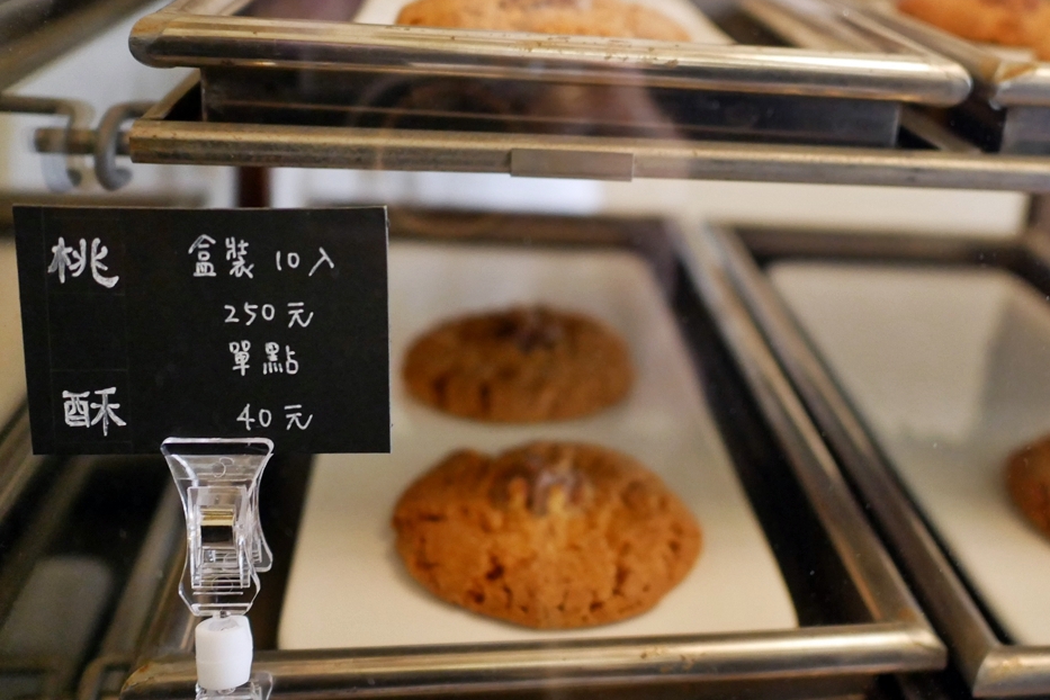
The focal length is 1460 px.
Q1. Say the depth of the round brown cookie @ (547, 534).
A1. I'd estimate 16.3 inches.

Q2. Longest side of the black chalkboard sign — how long?
A2. I make the black chalkboard sign about 3.1 inches.

Q3. Length of the round brown cookie @ (547, 534) (longest side)?
A3. It's about 3.5 inches long.

Q4. Could you estimate how far the black chalkboard sign is from the camera?
A4. That's 12.7 inches.

